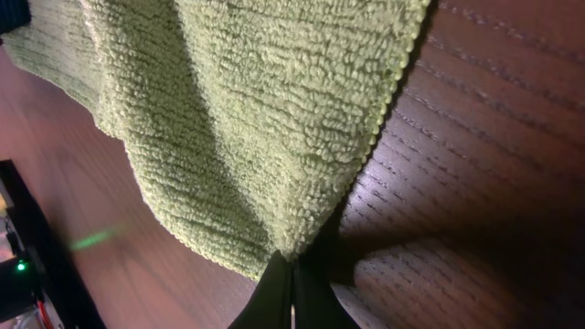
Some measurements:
Query: does the camera sit more than 200 millimetres from the spot at [108, 284]
Result: Yes
Query: Is the spot at [350, 86] nearer than 88 millimetres to the camera or not?
Result: Yes
Query: please estimate depth for the spot at [250, 82]
Result: Approx. 88 millimetres
Query: Give the 3D distance separating the spot at [520, 81] and the spot at [255, 114].
Result: Approx. 63 millimetres
Query: I wonder if the spot at [520, 81] is further away from the camera than the spot at [255, 114].
Result: No
Query: what depth is the spot at [198, 64] at
Result: Approx. 100 millimetres
